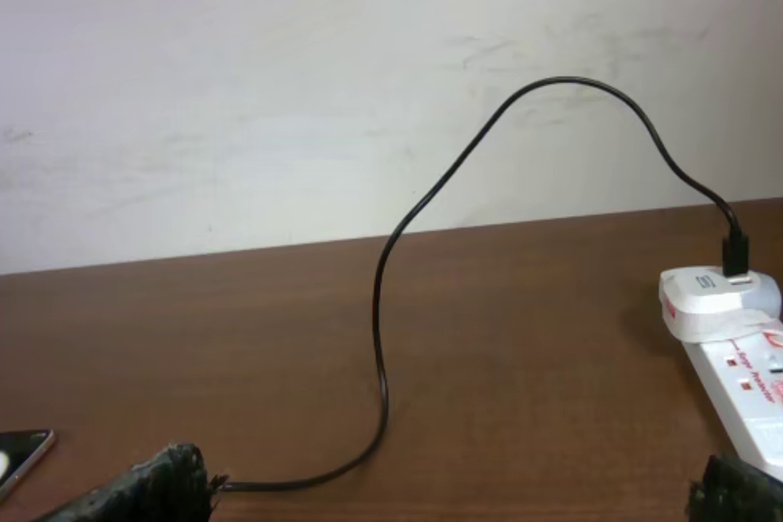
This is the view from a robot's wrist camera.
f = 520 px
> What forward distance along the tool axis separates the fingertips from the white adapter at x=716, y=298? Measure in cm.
~23 cm
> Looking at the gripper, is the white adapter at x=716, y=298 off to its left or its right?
Right
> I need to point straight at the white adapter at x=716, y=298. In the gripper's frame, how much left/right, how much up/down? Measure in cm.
17 cm right, 8 cm down
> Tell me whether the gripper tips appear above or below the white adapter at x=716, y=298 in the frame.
Below
